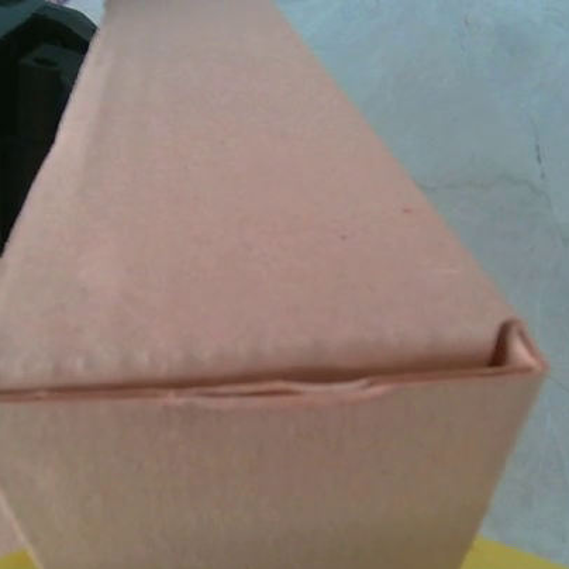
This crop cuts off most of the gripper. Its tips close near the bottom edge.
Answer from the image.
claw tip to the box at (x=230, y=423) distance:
2.2 inches.
